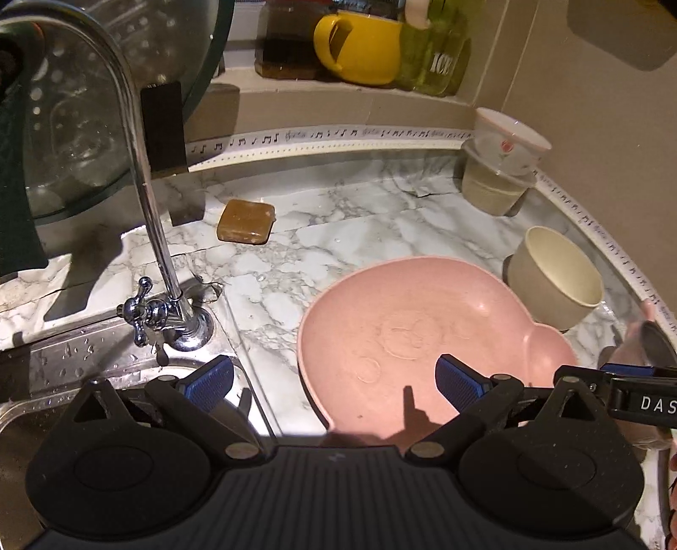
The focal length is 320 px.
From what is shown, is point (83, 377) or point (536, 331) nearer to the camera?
point (83, 377)

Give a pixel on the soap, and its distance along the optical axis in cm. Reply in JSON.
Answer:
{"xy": [246, 222], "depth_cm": 28.8}

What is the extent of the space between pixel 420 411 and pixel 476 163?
1.086 feet

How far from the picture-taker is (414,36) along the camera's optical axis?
27.1 centimetres

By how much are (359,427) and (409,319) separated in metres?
0.103

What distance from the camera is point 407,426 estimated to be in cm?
19.5

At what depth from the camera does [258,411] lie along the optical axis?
8.04 inches

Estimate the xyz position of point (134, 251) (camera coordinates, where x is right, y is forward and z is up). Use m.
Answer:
(-0.191, 0.257, 0.028)

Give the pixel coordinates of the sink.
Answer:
(42, 381)

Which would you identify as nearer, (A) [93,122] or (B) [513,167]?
(A) [93,122]

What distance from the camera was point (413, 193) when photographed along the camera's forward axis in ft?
1.311

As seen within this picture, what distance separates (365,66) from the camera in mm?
288

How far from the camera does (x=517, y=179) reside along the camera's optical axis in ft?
1.162

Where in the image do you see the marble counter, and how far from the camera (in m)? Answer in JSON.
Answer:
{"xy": [339, 224], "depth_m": 0.329}

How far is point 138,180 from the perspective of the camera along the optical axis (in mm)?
128

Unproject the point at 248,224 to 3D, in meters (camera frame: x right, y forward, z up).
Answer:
(-0.082, 0.288, 0.054)

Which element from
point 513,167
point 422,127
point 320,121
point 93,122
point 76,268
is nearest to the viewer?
point 93,122

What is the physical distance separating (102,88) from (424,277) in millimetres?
315

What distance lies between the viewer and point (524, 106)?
37.7 cm

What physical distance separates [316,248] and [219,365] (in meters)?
0.191
